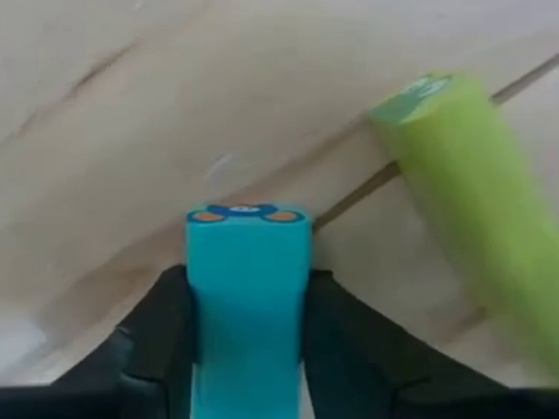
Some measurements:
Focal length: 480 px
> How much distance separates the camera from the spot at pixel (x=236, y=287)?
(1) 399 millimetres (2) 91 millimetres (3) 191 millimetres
2
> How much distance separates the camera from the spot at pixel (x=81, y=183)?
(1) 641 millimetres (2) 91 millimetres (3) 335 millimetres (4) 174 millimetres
2
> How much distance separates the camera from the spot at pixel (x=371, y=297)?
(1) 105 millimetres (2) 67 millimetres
1
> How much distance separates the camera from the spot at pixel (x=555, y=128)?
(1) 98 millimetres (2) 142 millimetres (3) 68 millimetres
1
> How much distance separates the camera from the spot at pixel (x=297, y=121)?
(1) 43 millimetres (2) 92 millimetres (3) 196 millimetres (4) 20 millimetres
2
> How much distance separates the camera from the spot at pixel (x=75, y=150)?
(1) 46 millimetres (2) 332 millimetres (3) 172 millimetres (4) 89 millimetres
4
